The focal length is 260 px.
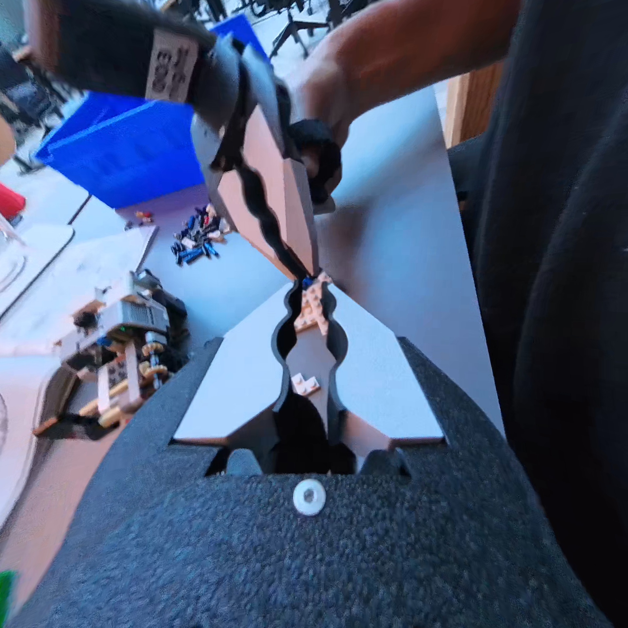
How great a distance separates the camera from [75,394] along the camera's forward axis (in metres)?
0.255

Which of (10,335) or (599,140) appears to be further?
(10,335)

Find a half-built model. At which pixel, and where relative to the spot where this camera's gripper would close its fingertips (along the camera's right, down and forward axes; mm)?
(119,346), offset (-142, 38, 40)

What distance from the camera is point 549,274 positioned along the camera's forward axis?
12.7cm

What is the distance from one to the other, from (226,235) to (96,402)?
8.00 inches

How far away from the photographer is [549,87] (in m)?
0.131

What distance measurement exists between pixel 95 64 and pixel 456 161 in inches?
12.39

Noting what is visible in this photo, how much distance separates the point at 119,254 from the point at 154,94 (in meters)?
0.251

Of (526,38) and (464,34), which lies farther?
(464,34)

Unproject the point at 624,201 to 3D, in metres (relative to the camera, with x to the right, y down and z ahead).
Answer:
(0.115, -0.042, 0.097)

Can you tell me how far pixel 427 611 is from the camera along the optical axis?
0.038 m

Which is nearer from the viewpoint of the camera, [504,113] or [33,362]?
[504,113]

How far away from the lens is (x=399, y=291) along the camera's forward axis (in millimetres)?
204

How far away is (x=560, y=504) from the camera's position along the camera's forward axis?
0.126 m

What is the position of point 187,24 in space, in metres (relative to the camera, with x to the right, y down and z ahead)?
(-0.077, -0.175, 0.159)

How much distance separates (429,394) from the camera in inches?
2.95

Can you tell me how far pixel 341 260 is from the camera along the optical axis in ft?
0.775

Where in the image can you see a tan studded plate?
[311,311]

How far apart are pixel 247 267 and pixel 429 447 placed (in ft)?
0.791
